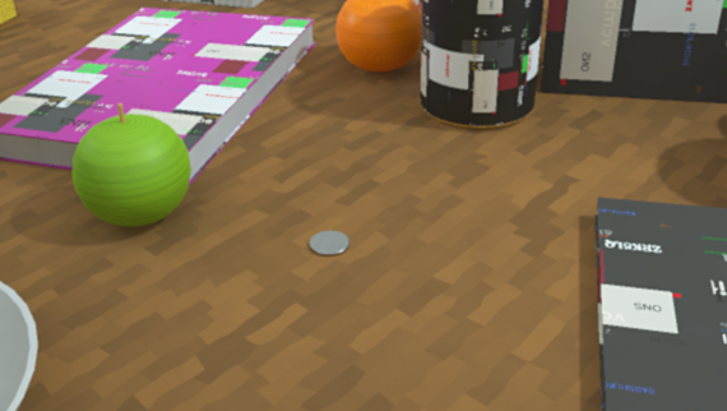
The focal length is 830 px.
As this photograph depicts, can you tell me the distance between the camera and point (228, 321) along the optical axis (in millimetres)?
378

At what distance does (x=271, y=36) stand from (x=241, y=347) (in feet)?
1.061

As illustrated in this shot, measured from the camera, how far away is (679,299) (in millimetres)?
368

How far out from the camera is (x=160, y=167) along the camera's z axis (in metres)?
0.416

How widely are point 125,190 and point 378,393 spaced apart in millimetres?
167

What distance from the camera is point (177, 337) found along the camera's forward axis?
14.52 inches

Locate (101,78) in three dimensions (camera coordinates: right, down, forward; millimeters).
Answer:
(-184, -89, 565)

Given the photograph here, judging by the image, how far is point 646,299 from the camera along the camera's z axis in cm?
36.8

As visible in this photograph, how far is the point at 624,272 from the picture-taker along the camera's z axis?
384 mm

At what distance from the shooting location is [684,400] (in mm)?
319

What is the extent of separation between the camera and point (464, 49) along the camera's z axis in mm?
498

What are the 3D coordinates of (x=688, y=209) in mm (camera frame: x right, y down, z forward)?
(161, 2, 426)

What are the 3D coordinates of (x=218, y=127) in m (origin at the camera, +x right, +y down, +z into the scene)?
(-0.091, -0.049, 0.512)

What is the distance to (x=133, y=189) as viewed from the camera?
0.411 m
